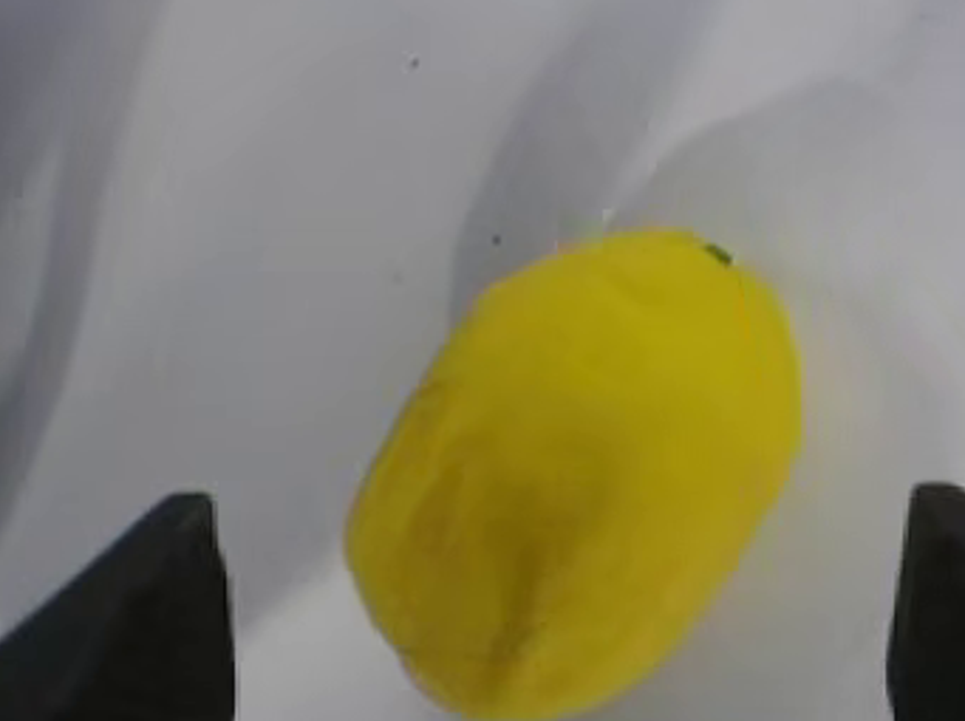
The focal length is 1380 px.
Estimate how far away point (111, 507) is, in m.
0.243
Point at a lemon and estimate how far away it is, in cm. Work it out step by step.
Pixel: (578, 470)
Edges: (431, 694), (723, 256)
Size in pixels = √((723 - 431)² + (694 - 256)²) = 526 px
Real size ≈ 6.7 cm
Distance = focal length · real size / size in pixels = 1380 · 6.7 / 526 = 17.6 cm
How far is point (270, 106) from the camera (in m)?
0.233
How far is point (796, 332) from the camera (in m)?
0.197
